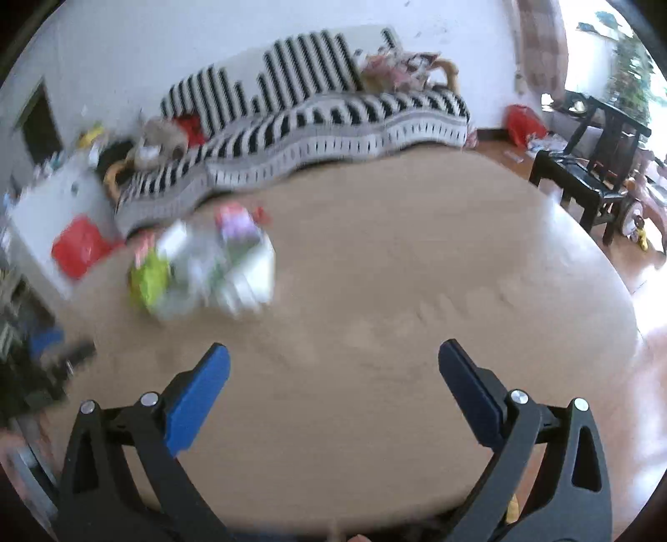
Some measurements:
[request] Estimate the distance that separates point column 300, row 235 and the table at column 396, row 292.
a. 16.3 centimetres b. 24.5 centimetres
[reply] a.
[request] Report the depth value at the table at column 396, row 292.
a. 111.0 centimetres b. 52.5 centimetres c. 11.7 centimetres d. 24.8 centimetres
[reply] d.
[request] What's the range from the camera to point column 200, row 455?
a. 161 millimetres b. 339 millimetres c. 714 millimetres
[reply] a.
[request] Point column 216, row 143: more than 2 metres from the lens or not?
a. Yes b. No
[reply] b.
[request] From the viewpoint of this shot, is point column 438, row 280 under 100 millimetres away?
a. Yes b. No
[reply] b.
